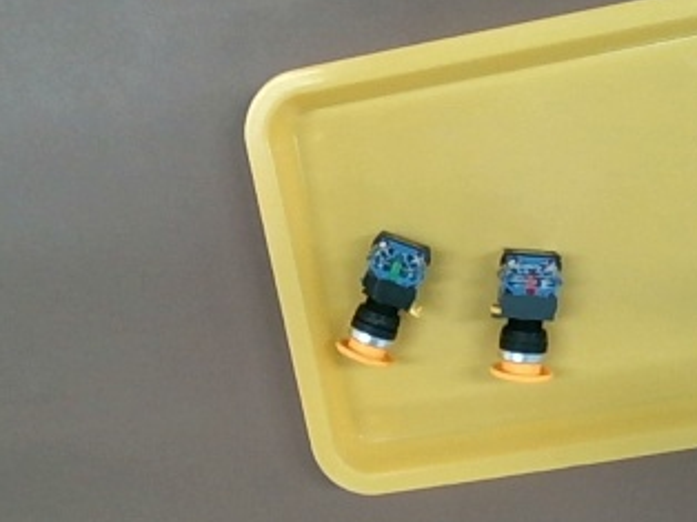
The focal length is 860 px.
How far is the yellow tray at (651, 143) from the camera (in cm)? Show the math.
Physical size ≈ 26.3 cm
Edge pixels: (528, 25), (600, 461)
Size in pixels = √((600 − 528)² + (461 − 25)²) = 442 px
Depth = focal length × physical size ÷ size in pixels = 860 × 26.3 ÷ 442 = 51.2 cm
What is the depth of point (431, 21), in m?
0.51
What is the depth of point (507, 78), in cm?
51.3
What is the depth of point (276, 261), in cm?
51.3
